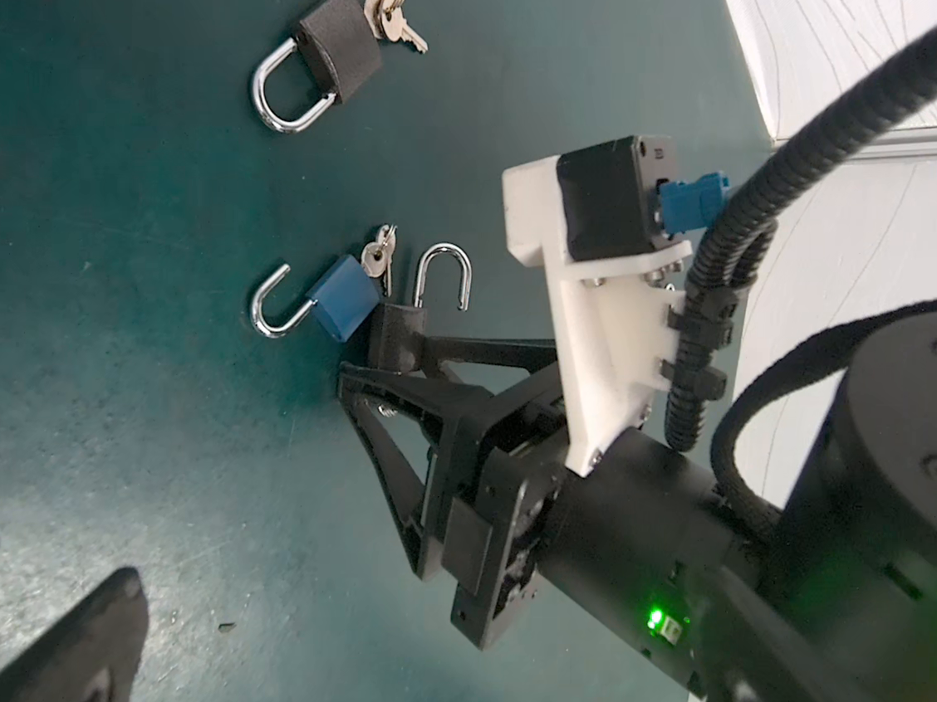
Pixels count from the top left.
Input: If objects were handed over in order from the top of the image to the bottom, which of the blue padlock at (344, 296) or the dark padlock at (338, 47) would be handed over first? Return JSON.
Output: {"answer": "the dark padlock"}
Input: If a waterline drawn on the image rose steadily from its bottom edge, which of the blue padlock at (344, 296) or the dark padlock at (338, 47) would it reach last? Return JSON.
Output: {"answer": "the dark padlock"}
